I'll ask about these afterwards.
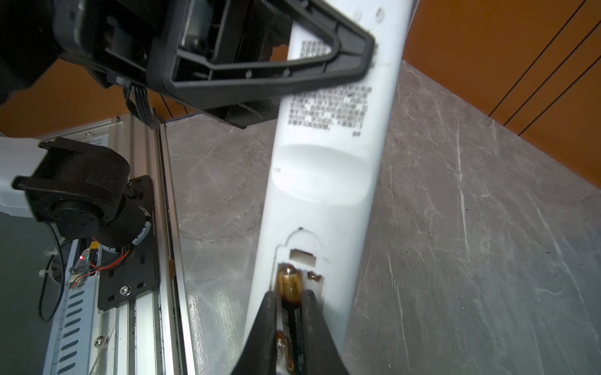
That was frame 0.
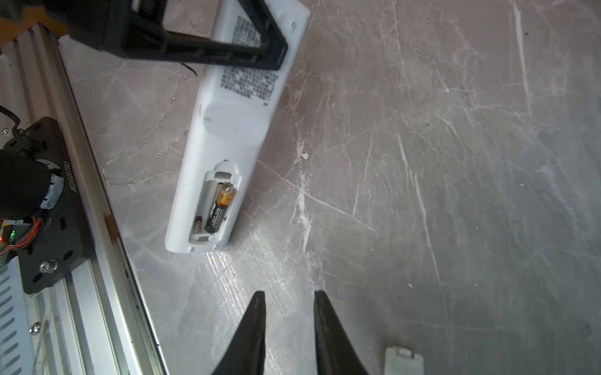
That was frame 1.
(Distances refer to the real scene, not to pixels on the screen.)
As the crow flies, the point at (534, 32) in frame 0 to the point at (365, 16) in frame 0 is 59.1 centimeters.
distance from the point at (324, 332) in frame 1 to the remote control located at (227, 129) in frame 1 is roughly 11.3 centimeters
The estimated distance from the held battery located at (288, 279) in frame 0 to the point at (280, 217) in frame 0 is 2.5 centimeters.
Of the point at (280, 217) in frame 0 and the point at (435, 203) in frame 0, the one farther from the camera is the point at (435, 203) in frame 0.
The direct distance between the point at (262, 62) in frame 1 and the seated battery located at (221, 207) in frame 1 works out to 10.1 centimeters.
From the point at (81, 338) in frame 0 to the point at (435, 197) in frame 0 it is 53.9 centimeters.
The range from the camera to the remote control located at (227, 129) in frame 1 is 13.4 centimeters.
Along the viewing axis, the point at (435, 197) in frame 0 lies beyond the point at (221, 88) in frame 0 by 28.1 centimeters.
